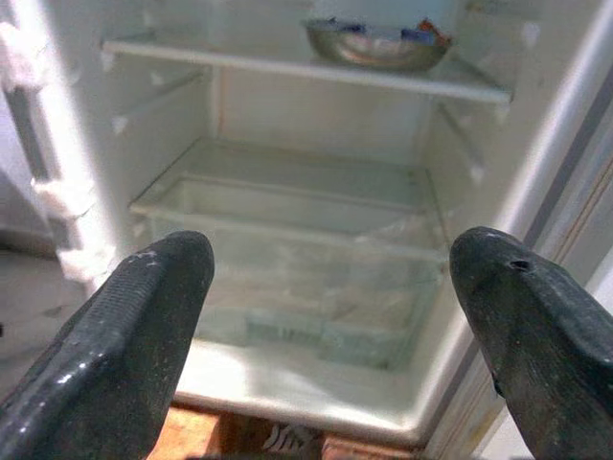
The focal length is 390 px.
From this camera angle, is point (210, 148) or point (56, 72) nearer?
point (56, 72)

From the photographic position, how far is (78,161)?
357 mm

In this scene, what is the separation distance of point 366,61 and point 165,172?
31.1 centimetres

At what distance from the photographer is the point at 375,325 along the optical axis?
521mm

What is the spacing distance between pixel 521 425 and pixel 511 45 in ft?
1.217

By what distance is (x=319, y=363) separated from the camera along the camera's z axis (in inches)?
22.16

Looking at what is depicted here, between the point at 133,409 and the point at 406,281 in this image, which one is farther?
the point at 406,281

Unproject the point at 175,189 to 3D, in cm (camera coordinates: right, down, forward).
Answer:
(-18.9, -5.9, 54.5)

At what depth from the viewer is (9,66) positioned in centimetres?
29.1

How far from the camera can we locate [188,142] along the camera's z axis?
23.12 inches

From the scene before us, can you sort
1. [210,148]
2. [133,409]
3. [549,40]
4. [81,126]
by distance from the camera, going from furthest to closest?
[210,148]
[81,126]
[549,40]
[133,409]

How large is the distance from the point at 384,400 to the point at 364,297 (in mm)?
152

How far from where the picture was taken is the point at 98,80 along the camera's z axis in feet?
1.197

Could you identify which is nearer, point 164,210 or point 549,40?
point 549,40

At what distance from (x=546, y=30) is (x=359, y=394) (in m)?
0.460

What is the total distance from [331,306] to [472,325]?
0.425 m

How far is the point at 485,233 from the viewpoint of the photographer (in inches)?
3.65

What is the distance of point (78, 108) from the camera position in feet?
1.135

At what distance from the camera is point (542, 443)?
6.9cm

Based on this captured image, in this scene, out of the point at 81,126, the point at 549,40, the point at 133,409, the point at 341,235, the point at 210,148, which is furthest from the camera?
the point at 210,148

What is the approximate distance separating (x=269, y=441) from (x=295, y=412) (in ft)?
0.817

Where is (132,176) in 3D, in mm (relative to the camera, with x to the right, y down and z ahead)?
(-207, -64, 450)

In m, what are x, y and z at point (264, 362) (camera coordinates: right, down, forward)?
(-0.065, 0.189, 0.556)
